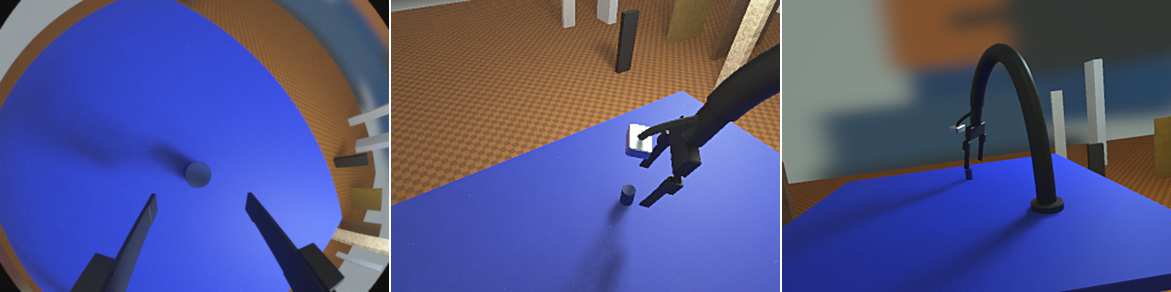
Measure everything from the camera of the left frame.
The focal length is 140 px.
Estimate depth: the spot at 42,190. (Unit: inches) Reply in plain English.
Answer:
The distance between the lens and the spot at 42,190 is 6 inches.
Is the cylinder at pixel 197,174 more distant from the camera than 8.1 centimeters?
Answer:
Yes.
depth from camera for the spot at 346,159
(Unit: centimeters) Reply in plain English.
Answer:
Measured from the camera, the spot at 346,159 is 104 centimeters away.
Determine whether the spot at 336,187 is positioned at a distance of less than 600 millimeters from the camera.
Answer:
No.
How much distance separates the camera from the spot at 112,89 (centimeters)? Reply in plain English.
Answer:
The spot at 112,89 has a depth from the camera of 20 centimeters.
